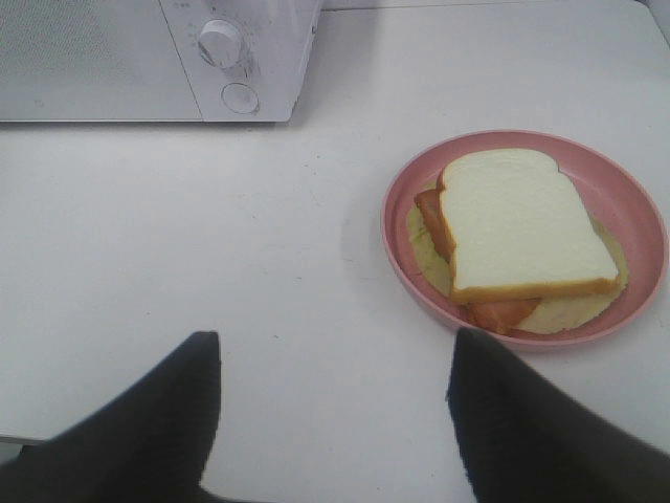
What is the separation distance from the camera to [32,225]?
0.50 m

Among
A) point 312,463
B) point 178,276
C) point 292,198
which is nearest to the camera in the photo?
point 312,463

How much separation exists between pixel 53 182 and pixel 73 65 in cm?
11.7

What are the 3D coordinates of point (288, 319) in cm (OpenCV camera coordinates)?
(-3.7, 6.7, 40.5)

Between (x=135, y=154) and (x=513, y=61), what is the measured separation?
16.64 inches

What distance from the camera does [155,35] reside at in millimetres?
469

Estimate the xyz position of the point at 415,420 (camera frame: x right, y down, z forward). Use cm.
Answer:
(5.2, 12.4, 34.7)

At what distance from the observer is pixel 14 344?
41.5 cm

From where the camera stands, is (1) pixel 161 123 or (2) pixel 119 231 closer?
(2) pixel 119 231

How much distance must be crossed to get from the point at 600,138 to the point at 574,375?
9.83 inches

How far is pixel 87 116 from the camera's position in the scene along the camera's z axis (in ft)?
1.83

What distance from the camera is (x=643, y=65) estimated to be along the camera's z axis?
0.56 meters

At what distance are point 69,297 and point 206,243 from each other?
11.8 cm

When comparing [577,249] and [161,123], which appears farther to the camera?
[161,123]

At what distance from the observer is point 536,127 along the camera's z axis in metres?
0.52

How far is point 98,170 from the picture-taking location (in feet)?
1.76

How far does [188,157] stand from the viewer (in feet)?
1.76
